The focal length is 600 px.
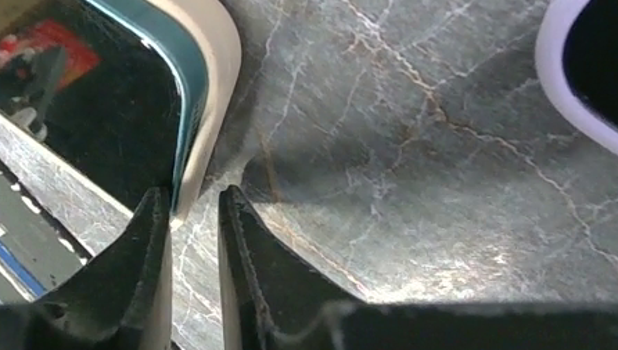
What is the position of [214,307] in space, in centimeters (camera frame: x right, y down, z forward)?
(-3.1, 4.3, 19.6)

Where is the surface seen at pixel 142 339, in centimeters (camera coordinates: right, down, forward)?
(-1.8, 1.8, 6.4)

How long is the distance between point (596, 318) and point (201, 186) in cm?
11.8

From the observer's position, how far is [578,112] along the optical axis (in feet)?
0.280

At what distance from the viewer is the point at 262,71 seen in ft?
0.405

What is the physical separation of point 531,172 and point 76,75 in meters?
0.099

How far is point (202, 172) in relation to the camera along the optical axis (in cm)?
14.2

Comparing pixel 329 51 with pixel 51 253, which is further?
pixel 51 253

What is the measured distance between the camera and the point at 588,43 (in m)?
0.079

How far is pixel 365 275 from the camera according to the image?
14.8cm

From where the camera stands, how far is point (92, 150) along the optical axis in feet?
0.501

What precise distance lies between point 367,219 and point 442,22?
5.0 centimetres

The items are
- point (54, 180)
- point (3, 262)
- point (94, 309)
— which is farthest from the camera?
point (3, 262)

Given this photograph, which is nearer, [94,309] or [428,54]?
[94,309]

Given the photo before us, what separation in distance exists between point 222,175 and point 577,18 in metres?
0.093

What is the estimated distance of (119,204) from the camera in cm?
16.3

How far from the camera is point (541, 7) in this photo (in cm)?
9.2

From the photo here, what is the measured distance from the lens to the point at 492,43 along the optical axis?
98mm

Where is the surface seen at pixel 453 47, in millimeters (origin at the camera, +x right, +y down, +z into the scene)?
(23, -21, 101)

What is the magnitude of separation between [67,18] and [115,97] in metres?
0.021

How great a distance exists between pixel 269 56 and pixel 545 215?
0.190 feet

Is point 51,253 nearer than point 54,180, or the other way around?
point 54,180

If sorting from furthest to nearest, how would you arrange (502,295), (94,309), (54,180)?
(54,180), (502,295), (94,309)
